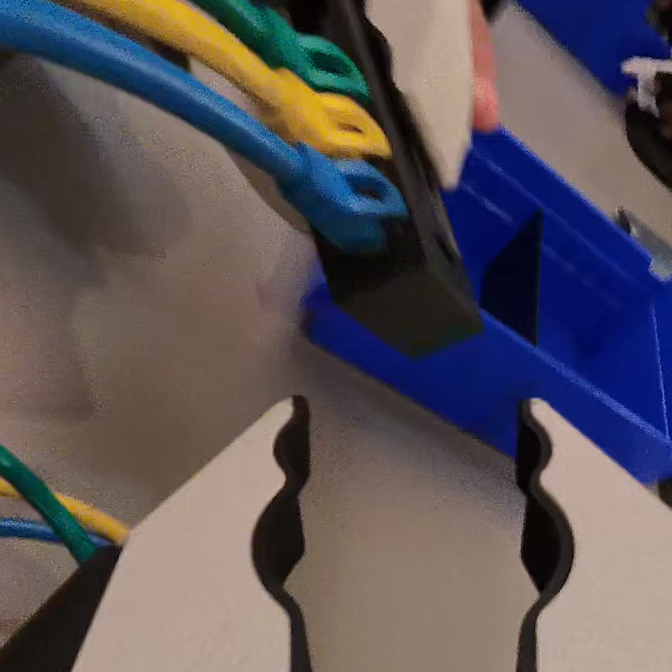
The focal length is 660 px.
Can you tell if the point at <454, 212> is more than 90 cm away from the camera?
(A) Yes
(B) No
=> B
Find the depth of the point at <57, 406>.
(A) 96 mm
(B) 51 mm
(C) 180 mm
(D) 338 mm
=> D
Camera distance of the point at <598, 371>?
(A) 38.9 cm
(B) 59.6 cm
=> B
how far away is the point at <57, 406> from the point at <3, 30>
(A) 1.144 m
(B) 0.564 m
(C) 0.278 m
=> C
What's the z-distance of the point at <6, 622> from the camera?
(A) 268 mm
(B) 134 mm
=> A
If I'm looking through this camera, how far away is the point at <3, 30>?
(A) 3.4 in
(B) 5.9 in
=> A
